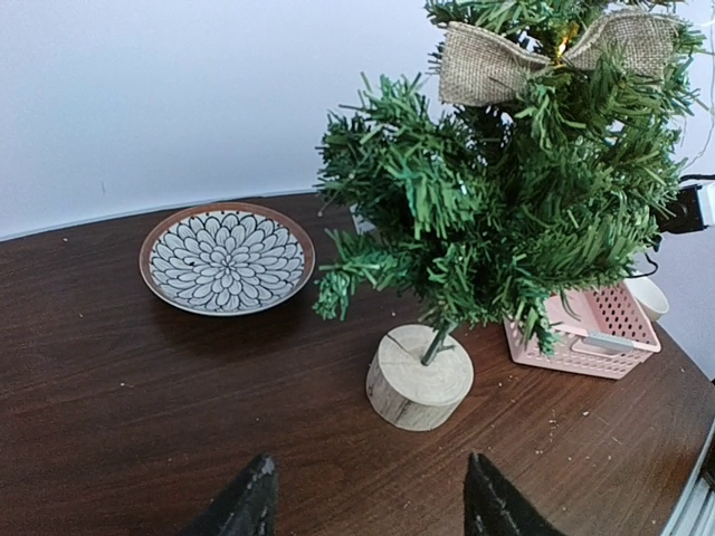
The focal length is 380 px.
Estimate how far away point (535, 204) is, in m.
0.159
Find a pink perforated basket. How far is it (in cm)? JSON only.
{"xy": [611, 337], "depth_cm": 37.7}
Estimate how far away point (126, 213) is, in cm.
49.6
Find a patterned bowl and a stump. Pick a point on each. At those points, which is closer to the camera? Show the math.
Patterned bowl: at (221, 259), depth ≈ 43.7 cm
Stump: at (416, 396), depth ≈ 30.6 cm
Depths: 30.6 < 43.7
Answer: stump
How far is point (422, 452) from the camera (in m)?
0.318
